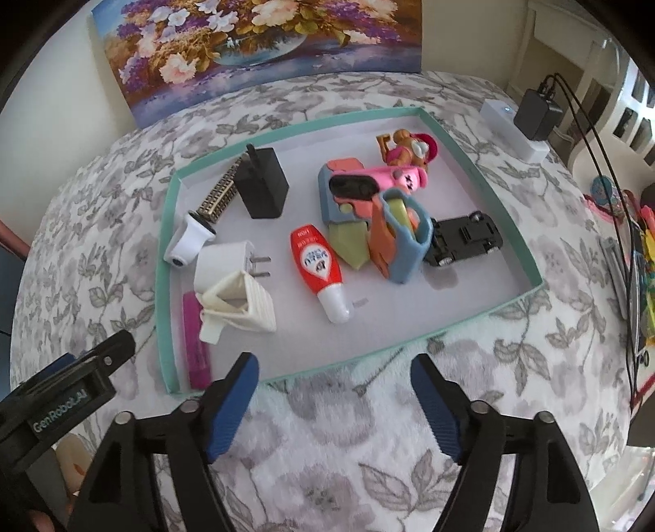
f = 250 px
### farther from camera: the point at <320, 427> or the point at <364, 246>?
The point at <364, 246>.

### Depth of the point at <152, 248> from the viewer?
About 8.9 inches.

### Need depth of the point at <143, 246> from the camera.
About 9.0 inches.

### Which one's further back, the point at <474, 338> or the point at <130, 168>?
The point at <130, 168>.

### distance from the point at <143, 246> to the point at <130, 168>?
About 8.7 inches.

